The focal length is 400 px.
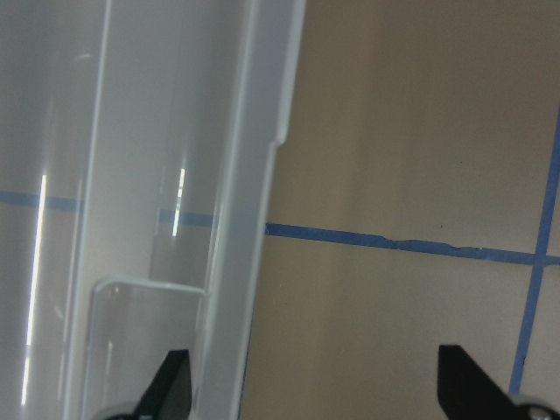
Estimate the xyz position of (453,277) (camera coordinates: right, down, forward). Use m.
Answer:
(0.140, 0.059, 0.337)

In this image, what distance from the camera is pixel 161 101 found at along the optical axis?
0.311 metres

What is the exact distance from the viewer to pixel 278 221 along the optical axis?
1.068 ft

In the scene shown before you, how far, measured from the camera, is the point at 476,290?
0.339 metres

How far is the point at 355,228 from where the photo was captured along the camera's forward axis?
0.329 m

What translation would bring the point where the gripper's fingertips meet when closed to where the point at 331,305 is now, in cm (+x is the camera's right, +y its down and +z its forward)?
(2.7, 2.2, 17.6)

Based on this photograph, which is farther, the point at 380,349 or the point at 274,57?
the point at 380,349

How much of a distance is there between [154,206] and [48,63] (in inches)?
5.24

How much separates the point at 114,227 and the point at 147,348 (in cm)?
10.3

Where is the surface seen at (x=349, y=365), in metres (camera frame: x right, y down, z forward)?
(0.054, 0.134, 0.342)

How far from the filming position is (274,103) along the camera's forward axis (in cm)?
31.5

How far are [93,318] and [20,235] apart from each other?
86 mm

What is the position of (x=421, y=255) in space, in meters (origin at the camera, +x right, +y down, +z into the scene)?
(0.112, 0.039, 0.334)

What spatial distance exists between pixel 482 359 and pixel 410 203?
151 millimetres

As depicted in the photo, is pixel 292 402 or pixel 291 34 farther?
pixel 292 402

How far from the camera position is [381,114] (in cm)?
32.0

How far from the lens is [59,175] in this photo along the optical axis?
0.314 m

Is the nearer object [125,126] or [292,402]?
[125,126]

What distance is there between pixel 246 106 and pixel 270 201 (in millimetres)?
77

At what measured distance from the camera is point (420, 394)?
1.139ft

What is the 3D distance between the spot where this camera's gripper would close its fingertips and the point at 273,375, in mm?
199

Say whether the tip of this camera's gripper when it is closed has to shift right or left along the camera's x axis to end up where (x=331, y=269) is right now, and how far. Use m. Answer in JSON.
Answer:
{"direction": "right", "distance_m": 0.027}

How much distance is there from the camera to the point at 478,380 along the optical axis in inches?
4.72

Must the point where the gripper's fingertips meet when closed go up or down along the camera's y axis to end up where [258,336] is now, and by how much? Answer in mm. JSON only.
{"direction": "down", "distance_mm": 47}

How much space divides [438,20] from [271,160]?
17.0 centimetres
